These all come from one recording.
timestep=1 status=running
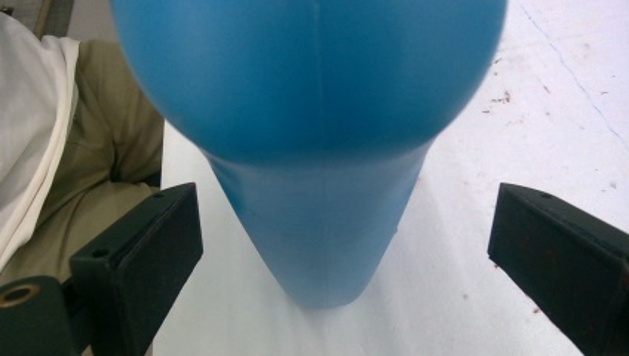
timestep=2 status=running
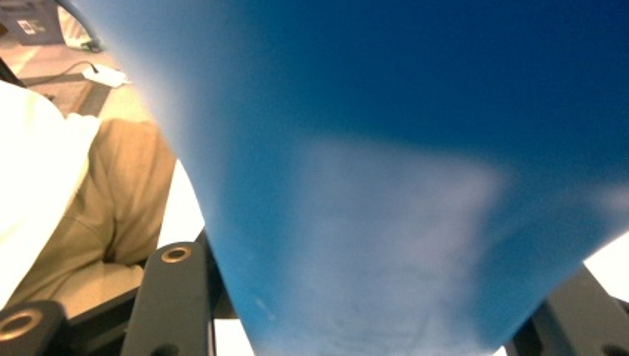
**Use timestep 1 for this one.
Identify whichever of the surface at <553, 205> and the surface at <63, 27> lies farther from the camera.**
surface at <63, 27>

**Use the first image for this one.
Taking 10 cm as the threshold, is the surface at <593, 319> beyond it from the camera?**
No

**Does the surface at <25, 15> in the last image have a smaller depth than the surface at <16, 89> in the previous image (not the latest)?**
No

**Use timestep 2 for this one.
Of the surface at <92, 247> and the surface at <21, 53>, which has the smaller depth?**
surface at <92, 247>

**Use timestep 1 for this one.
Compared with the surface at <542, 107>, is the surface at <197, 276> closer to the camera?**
Yes

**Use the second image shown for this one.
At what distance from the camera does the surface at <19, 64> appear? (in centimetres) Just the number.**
160.7

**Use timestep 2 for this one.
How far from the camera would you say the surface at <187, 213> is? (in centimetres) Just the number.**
19.4

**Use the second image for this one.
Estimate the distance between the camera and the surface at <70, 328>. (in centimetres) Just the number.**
6.3

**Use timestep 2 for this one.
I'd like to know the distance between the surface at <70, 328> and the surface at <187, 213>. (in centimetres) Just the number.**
13.4

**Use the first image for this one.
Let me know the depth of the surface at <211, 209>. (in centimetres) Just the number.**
19.5

